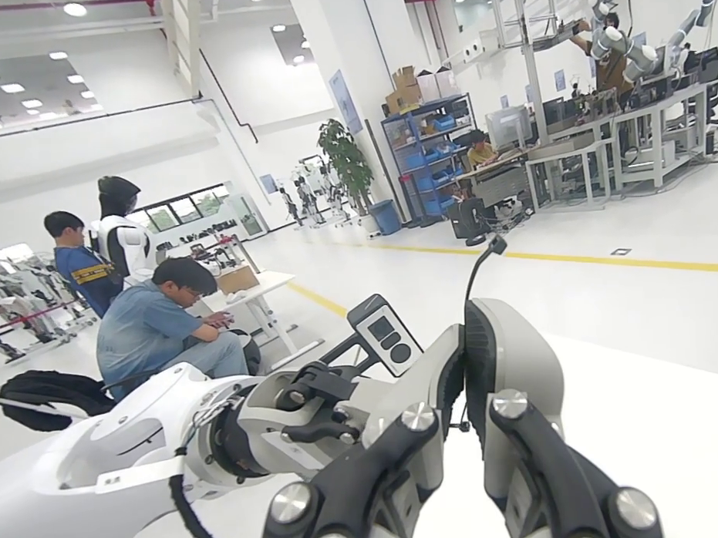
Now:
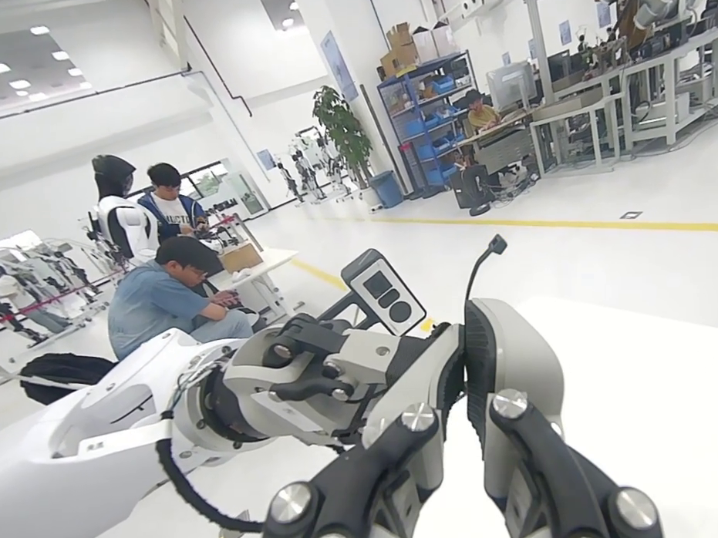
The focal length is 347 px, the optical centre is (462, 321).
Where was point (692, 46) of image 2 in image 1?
[677, 99]
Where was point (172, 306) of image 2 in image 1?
[164, 326]
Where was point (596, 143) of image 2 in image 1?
[588, 183]
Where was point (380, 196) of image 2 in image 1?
[379, 223]
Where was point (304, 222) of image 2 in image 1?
[302, 245]
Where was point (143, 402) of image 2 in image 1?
[152, 435]
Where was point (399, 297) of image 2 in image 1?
[400, 339]
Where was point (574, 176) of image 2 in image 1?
[566, 212]
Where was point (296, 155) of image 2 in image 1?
[298, 181]
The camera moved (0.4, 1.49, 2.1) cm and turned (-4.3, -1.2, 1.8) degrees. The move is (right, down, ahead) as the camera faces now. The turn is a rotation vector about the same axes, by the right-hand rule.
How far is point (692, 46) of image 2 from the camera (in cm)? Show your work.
Same point in image 1: (677, 99)
Lens distortion: small
With the camera's turn undone = (677, 99) rotated by (4.3, 1.2, -1.8) degrees = (691, 50)
Parallax in y = 50 - 46 = 4 px, too small to triangulate
Depth: about 306.2 cm
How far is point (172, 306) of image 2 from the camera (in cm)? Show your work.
Same point in image 1: (164, 326)
Lens distortion: small
With the camera's turn undone = (164, 326) rotated by (4.3, 1.2, -1.8) degrees = (176, 309)
Parallax in x = 176 - 172 = 4 px, too small to triangulate
Depth: about 181.1 cm
